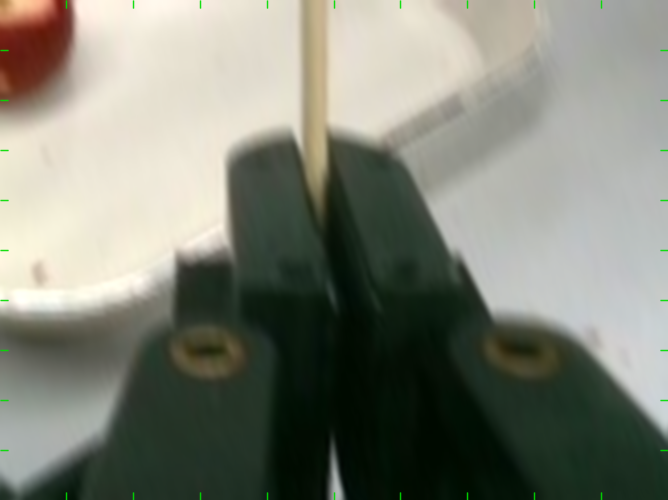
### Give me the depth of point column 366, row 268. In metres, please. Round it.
Approx. 0.08 m.

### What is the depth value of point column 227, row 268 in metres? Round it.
Approx. 0.09 m.

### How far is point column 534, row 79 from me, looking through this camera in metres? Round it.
Approx. 0.21 m.

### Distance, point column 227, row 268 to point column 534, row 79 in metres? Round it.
Approx. 0.15 m.

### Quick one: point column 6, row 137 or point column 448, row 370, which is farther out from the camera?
Point column 6, row 137.

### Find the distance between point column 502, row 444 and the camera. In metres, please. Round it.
Approx. 0.06 m.

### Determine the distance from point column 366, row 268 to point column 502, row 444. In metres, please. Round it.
Approx. 0.02 m.

